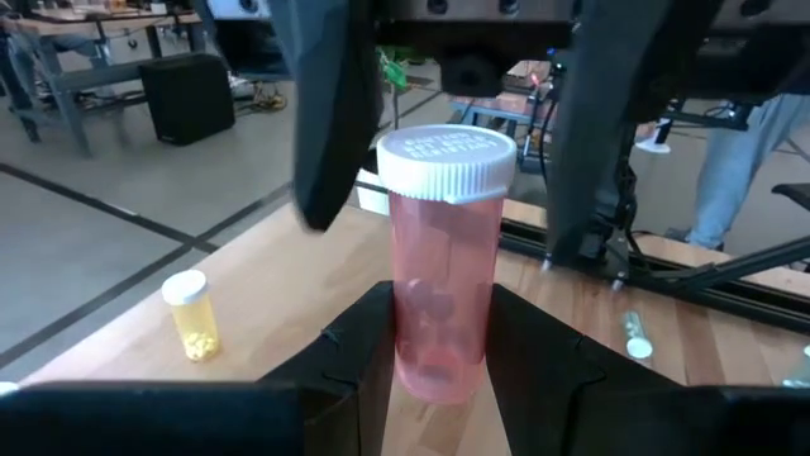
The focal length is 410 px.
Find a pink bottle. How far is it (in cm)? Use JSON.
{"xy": [446, 164], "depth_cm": 7.7}
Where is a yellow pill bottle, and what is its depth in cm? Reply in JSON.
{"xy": [184, 289], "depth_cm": 26.8}
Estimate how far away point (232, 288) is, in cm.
35.7
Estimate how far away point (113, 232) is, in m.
2.131
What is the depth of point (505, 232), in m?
0.728
